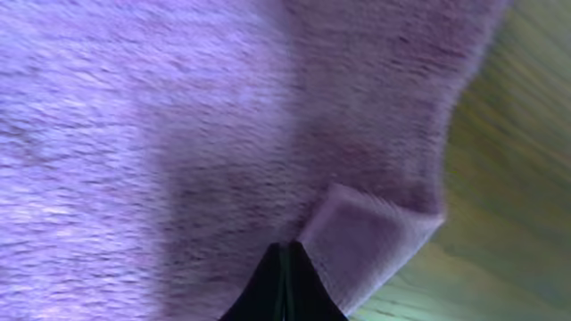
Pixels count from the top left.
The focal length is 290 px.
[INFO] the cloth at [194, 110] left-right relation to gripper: Left
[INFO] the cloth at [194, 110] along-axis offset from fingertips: 1.2 centimeters
